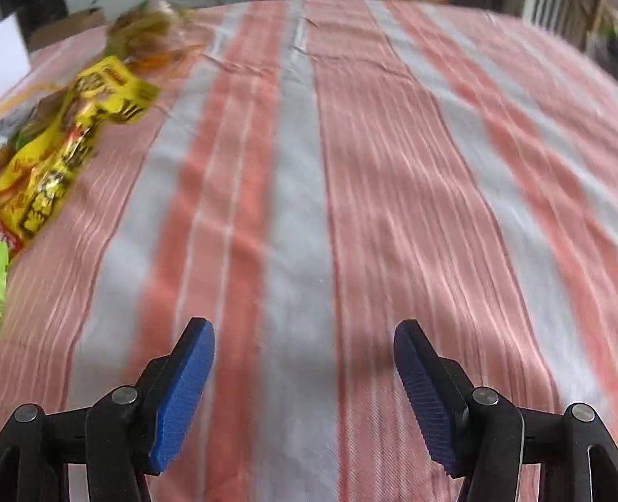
i need the depth for the red-and-grey striped cloth near (363, 197)
Answer in mm. About 171 millimetres.
How far off is the spot at (167, 96) from whoever took this picture in mm? About 246 millimetres.
From the camera's point of view, which is nearer: the spot at (218, 132) or the spot at (329, 24)? The spot at (218, 132).
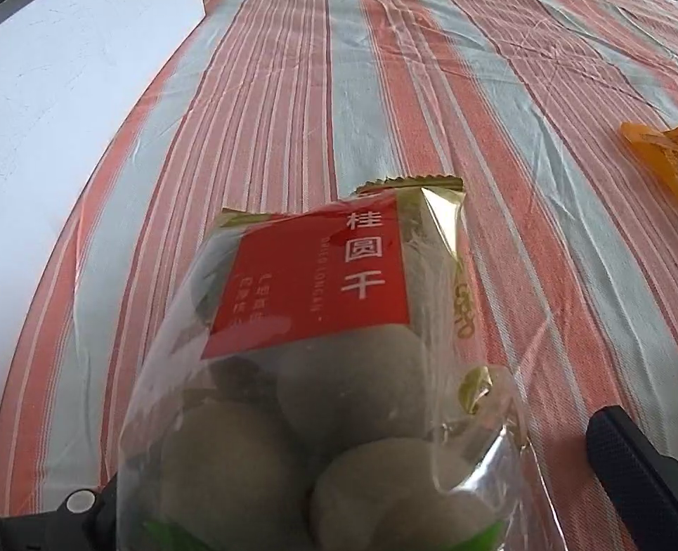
i need the depth for the red-and-grey striped cloth-covered counter near (536, 97)
Answer in mm. About 202 millimetres.
How far off is the spot at (668, 340) from whoever took this picture in mm? About 111 millimetres.
From the camera's point of view, which is nearer: the spot at (166, 57) or the spot at (253, 107)? The spot at (253, 107).
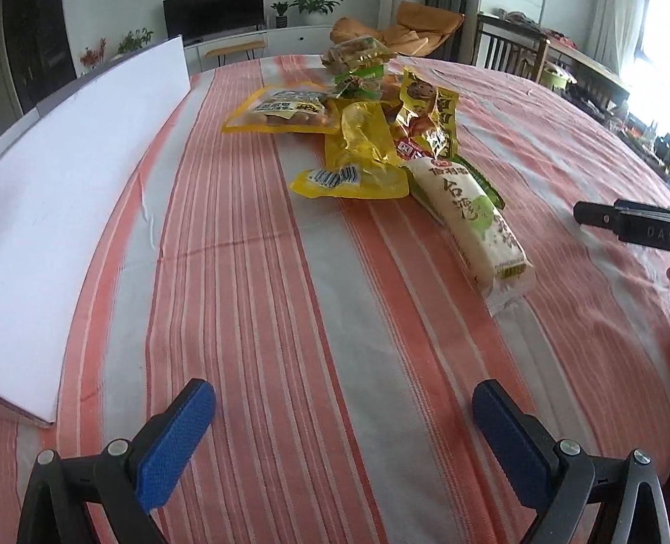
i need the depth for the spot at (148, 372)
Answer in mm. About 113 millimetres.
How far off is the spot at (296, 323) from whoever took this picture in mm? About 130 millimetres.
From the camera's point of view, which is nearer: the spot at (370, 458) or the spot at (569, 209)? The spot at (370, 458).
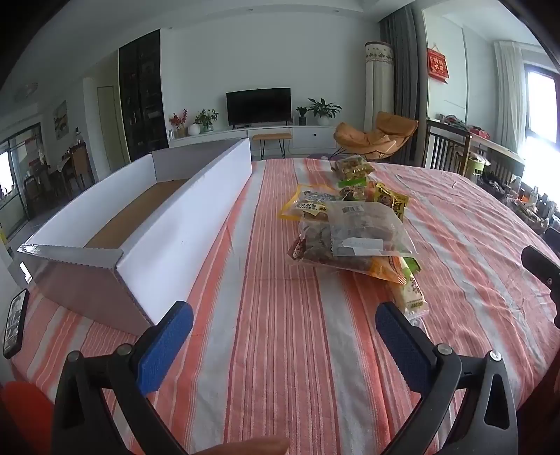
i need the depth for the white box near (182, 217)
Answer in mm. About 209 millimetres.
How far off is the spot at (344, 167) from whoever took this picture in mm? About 443 millimetres.
From the camera's point of view, which is nearer: the spot at (326, 130) or the spot at (290, 317)? The spot at (290, 317).
